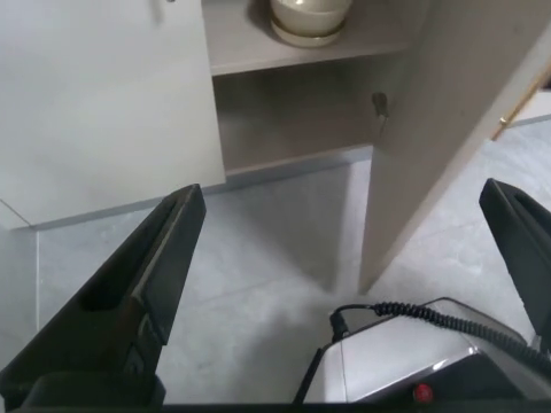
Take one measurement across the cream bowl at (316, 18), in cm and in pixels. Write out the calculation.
Actual span ≈ 11.2 cm
Edge pixels: (277, 18), (343, 18)
Apparent span = 343 − 277 = 66 px
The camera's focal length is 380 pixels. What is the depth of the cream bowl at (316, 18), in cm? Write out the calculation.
Distance = focal length × actual span / apparent span = 380 × 11.2 / 66 = 64.5 cm
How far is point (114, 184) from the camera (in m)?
0.728
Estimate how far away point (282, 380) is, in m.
0.792
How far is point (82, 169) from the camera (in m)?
0.666
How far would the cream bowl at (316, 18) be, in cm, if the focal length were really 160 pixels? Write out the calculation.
Distance = focal length × actual span / apparent span = 160 × 11.2 / 66 = 27.2 cm
